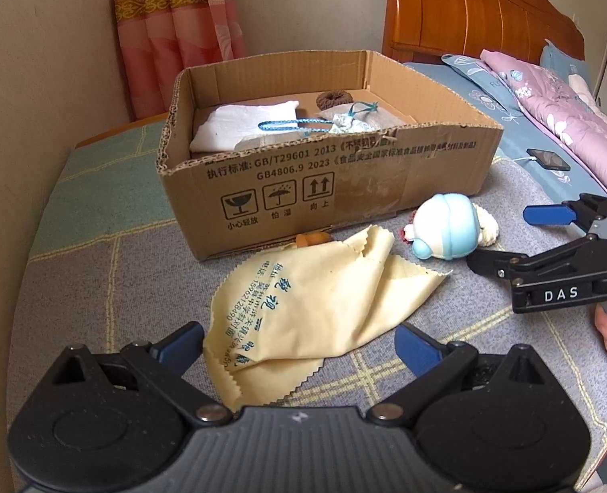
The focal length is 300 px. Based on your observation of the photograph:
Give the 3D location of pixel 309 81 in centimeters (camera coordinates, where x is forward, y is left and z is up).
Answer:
(36.6, -0.8, 22.7)

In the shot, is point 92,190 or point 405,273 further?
point 92,190

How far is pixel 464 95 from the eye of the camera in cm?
80.0

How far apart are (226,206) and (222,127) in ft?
0.483

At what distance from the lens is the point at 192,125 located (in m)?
0.309

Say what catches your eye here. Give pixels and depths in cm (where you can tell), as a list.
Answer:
- brown scrunchie [335, 99]
- white cloth [243, 125]: 28.3 cm
- cardboard box [343, 178]: 18.5 cm
- blue cord [307, 121]
- pale yellow cloth [315, 306]: 17.3 cm
- blue-and-white plush toy [447, 230]: 17.8 cm

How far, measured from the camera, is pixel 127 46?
518 mm

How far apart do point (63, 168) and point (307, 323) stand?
0.397 m

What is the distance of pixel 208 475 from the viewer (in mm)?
39

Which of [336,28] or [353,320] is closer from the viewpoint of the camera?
[353,320]

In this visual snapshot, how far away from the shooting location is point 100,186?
0.264m

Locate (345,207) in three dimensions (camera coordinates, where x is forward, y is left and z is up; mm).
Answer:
(206, -29, 27)

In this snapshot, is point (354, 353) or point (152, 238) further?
point (152, 238)

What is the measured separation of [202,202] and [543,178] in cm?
74.1

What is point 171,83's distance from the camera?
2.080 ft

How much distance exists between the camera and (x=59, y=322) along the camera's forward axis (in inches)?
6.41

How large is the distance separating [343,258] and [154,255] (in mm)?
139

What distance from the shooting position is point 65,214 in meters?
0.236
